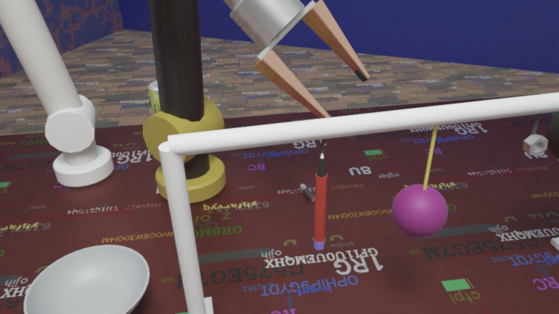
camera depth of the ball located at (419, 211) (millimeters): 451
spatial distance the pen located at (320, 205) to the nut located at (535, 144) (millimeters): 232
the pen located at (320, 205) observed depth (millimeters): 439
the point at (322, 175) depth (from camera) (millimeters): 422
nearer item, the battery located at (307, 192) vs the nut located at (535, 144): nut
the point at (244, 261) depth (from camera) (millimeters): 658
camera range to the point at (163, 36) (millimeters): 649
